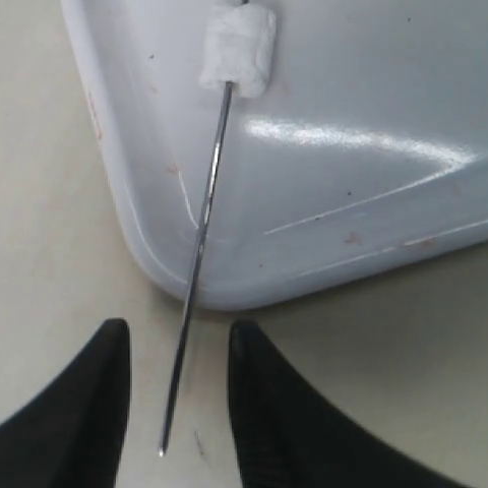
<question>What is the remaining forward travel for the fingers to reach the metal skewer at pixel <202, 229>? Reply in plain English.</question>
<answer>For the fingertips to be even with the metal skewer at pixel <202, 229>, the arm must advance 37 millimeters.</answer>
